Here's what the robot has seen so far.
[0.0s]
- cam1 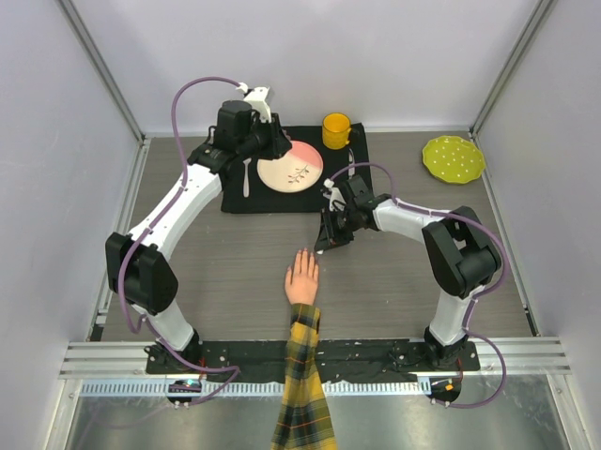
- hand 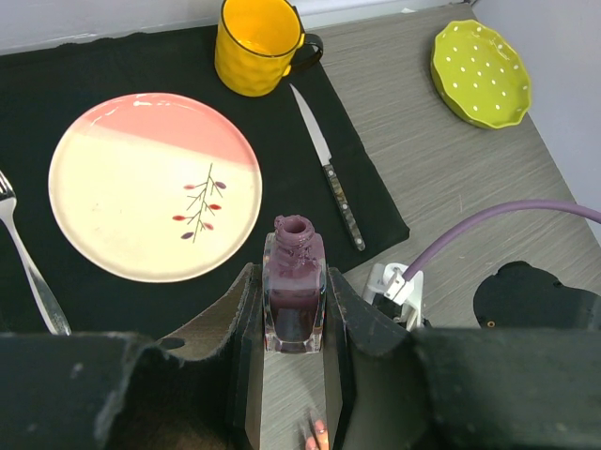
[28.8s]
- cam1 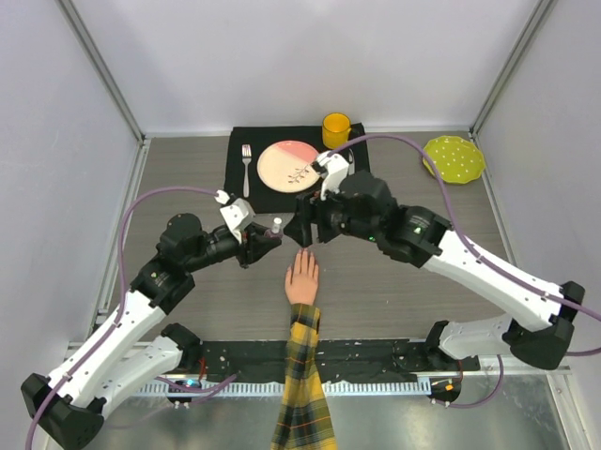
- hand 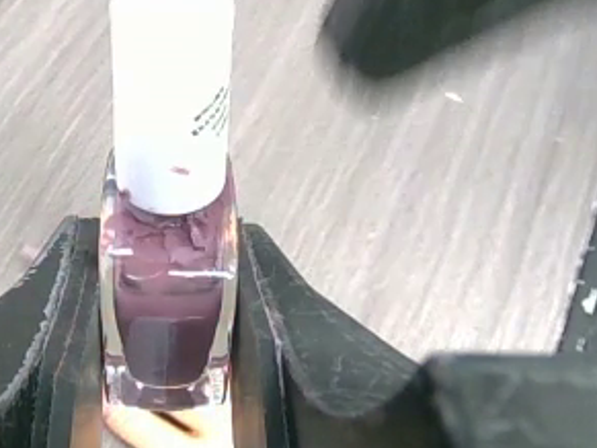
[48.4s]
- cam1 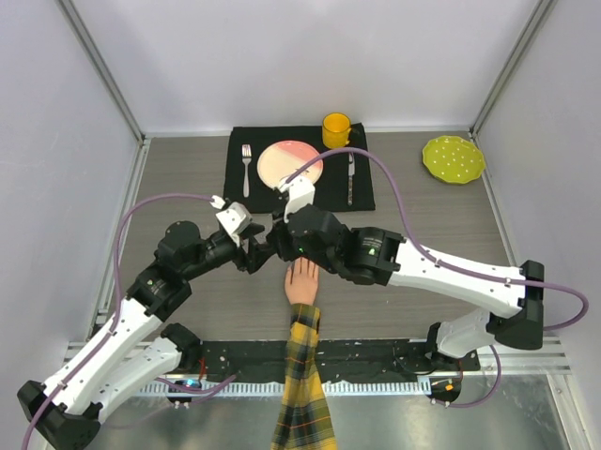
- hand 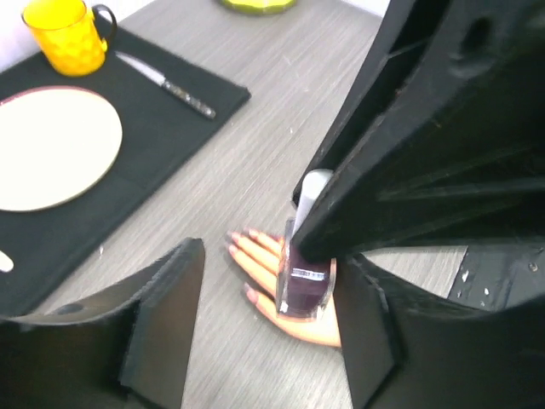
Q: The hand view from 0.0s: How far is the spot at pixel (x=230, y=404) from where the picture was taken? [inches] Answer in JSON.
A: {"result_in": 2.6}
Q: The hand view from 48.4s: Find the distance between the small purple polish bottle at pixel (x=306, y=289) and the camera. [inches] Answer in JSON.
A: {"result_in": 4.8}
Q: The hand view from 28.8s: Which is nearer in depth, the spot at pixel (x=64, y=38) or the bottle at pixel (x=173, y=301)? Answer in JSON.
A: {"result": "bottle at pixel (x=173, y=301)"}
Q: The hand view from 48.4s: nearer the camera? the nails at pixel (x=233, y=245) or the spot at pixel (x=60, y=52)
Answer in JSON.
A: {"result": "nails at pixel (x=233, y=245)"}
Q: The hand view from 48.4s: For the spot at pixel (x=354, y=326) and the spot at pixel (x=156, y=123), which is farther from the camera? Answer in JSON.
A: {"result": "spot at pixel (x=156, y=123)"}
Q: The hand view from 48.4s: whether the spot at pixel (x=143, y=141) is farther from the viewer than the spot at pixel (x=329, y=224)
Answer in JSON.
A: {"result": true}
